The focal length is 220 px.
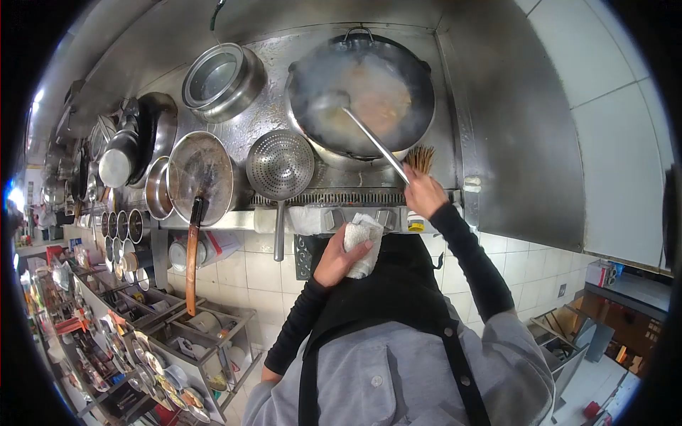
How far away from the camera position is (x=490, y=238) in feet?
4.790

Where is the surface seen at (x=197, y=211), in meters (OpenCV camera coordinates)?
(-0.462, -0.021, 0.560)

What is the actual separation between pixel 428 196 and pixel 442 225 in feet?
0.215

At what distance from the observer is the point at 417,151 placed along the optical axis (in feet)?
2.200

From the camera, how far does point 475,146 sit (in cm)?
67.7

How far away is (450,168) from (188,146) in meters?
0.931

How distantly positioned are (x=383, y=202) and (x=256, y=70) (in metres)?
0.765

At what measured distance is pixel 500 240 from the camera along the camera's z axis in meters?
1.467

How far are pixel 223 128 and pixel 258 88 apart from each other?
22.7cm

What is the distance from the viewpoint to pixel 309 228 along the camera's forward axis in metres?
0.727

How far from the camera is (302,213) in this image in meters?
0.717

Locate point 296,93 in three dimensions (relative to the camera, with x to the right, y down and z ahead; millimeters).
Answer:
(-143, -359, 541)

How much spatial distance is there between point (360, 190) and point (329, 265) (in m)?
0.454

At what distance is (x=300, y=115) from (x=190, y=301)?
71.3 cm

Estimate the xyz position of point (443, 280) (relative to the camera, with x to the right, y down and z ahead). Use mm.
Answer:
(743, 475, 1512)

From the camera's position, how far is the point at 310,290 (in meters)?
0.383

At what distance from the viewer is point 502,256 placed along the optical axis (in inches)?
57.98

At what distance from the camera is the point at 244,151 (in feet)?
2.573
